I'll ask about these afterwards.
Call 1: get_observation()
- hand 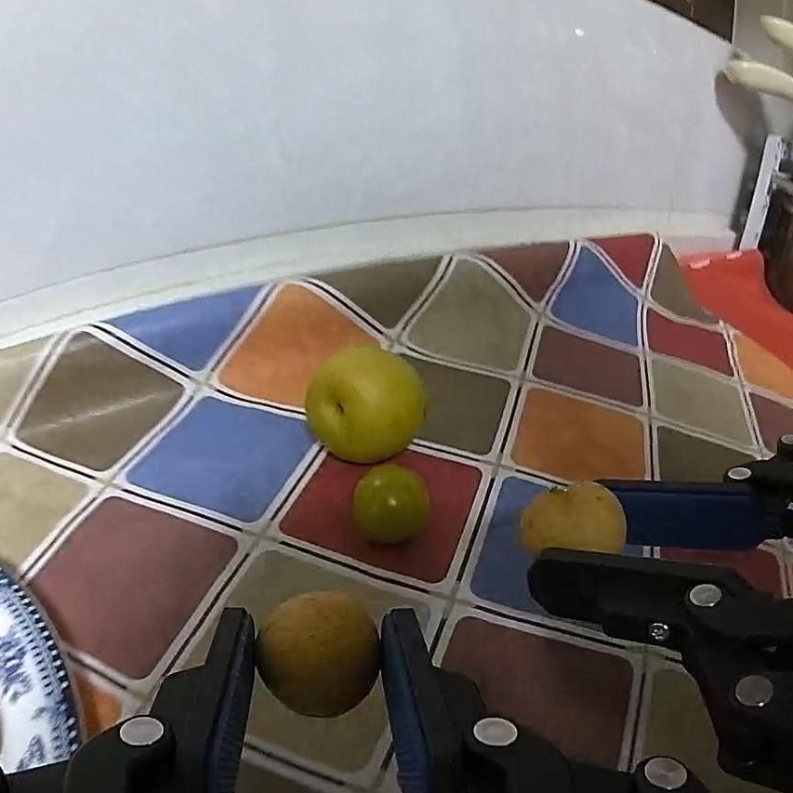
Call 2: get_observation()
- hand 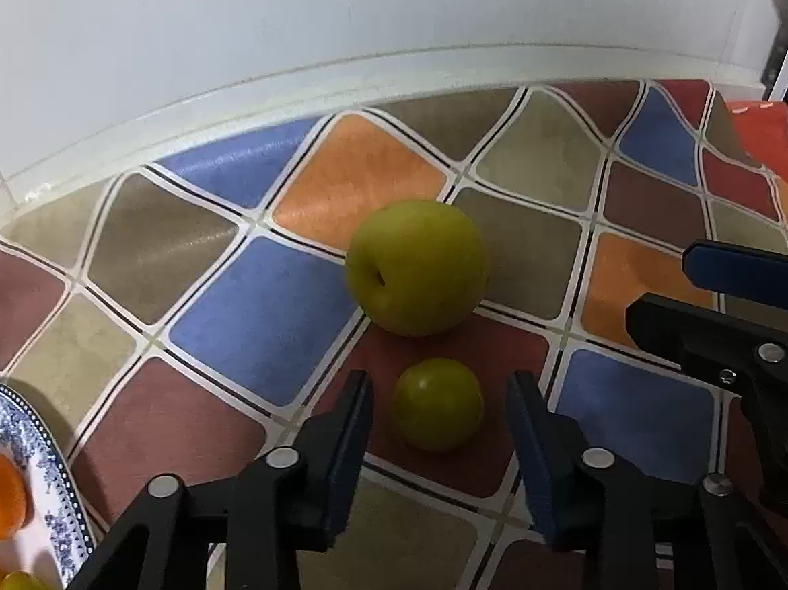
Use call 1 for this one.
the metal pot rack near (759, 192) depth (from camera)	39 centimeters
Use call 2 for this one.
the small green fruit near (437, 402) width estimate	3 centimeters
